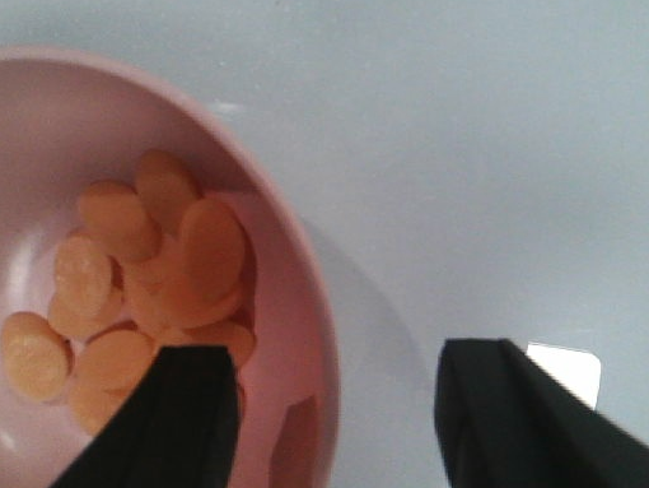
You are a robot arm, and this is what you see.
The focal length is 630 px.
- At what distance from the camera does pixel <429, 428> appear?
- 186 millimeters
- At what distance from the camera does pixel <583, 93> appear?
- 172 millimeters
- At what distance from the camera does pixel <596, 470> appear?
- 73 millimeters
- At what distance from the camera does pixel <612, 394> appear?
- 177 millimeters
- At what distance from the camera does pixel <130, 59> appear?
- 190 millimeters
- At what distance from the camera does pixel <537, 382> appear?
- 91 millimeters
